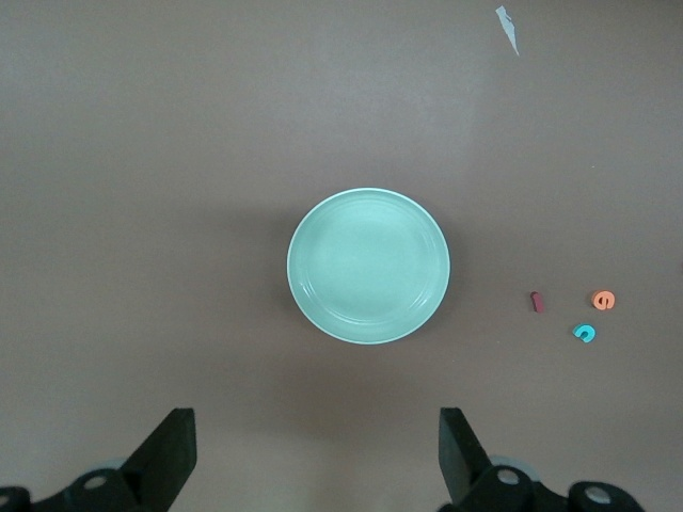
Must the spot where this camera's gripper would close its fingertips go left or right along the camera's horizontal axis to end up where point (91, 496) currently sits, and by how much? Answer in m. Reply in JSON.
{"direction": "left", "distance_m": 0.050}

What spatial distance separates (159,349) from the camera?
57.2 cm

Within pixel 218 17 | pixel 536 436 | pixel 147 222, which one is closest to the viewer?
pixel 218 17

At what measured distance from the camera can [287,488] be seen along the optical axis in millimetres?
623

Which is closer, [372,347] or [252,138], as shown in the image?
[252,138]

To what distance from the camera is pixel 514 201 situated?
19.75 inches

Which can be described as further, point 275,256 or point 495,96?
point 275,256

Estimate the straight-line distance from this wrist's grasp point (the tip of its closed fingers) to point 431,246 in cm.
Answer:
37.0

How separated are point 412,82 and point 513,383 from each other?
413 millimetres

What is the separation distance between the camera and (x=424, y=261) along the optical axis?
51.6cm

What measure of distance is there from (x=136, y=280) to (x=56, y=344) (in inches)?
6.33

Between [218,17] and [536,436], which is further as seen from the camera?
[536,436]

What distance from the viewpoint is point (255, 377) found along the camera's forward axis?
0.577 m

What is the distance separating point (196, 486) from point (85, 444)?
0.585ft

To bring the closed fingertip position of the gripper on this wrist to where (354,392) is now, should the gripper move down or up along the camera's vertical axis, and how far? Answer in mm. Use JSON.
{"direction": "down", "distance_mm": 121}

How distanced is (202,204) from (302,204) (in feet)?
0.416

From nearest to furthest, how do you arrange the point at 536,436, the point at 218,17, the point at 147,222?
the point at 218,17 → the point at 147,222 → the point at 536,436

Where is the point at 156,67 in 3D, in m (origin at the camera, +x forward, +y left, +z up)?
(0.480, 0.220, 0.226)

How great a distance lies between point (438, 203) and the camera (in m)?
0.506

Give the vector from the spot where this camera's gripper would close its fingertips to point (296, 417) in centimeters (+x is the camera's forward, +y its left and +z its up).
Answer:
(42.6, 5.9, -16.3)

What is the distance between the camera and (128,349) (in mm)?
574

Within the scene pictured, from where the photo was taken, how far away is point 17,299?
0.562m

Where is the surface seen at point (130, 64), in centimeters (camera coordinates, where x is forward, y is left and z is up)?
(48.0, 25.1, 23.0)

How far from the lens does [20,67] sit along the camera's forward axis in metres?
0.486

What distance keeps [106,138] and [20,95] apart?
4.29 inches

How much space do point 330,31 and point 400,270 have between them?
290 mm

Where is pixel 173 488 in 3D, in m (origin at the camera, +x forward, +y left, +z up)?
(0.132, 0.055, -0.073)
